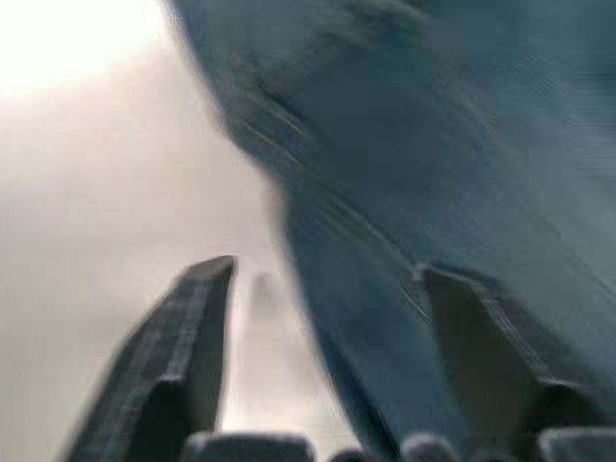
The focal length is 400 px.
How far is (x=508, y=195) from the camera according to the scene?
0.370 ft

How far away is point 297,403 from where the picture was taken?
0.401 feet

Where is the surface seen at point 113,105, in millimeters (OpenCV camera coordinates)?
(-68, -44, 136)

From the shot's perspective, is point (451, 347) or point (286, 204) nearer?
point (451, 347)

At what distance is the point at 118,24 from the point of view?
0.142 m

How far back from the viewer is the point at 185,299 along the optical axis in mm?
73

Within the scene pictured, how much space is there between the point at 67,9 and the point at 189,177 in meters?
0.079

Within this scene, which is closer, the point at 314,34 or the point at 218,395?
the point at 218,395

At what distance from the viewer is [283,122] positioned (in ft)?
0.404

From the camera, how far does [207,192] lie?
0.440 feet

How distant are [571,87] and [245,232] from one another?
0.114 meters

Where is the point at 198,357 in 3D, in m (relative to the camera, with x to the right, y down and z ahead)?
(-0.018, 0.021, 0.065)

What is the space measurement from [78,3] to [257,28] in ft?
0.242

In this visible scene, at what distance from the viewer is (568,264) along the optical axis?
0.107 m

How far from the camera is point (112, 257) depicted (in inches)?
4.94

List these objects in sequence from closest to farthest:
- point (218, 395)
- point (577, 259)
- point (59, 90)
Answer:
point (218, 395)
point (577, 259)
point (59, 90)

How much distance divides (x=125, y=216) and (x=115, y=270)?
0.059 feet

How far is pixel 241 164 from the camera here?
138 mm

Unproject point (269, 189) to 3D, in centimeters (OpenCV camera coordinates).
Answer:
(-1.3, -1.4, 13.3)

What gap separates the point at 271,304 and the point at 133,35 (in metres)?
0.110

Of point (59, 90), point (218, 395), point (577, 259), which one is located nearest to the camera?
point (218, 395)

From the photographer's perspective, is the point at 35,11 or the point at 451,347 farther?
the point at 35,11

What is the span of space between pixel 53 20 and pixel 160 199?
79mm
